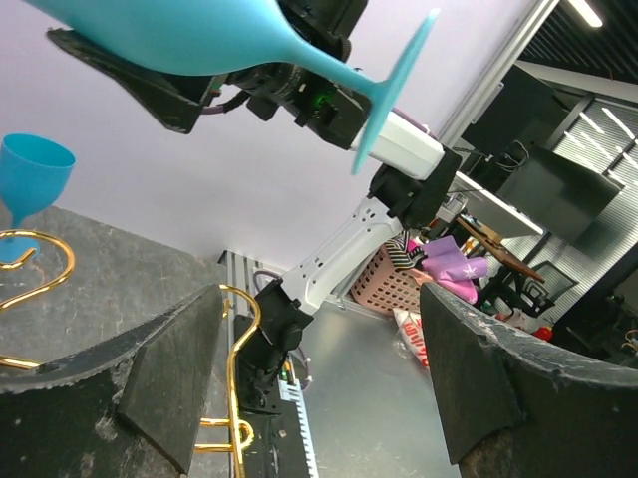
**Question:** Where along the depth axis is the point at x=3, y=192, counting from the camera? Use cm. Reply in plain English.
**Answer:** The point at x=3, y=192 has a depth from the camera of 50.2 centimetres.

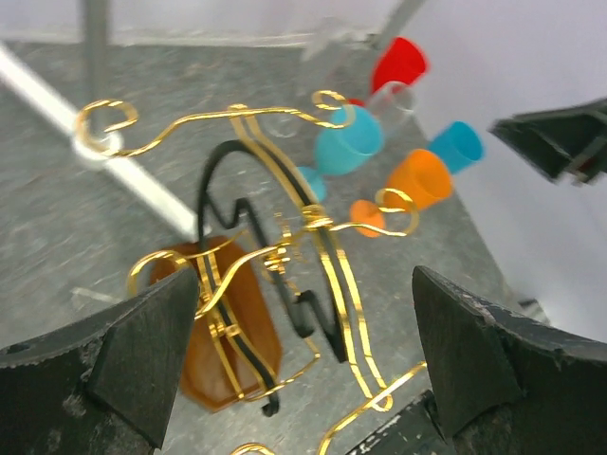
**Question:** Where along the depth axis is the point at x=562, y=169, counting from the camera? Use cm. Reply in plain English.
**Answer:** The point at x=562, y=169 has a depth from the camera of 32.6 centimetres.

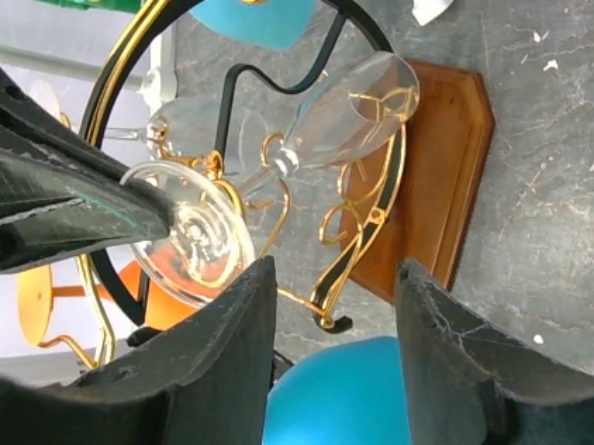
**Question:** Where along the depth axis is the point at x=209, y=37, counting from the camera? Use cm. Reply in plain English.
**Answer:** The point at x=209, y=37 has a depth from the camera of 75.5 centimetres.

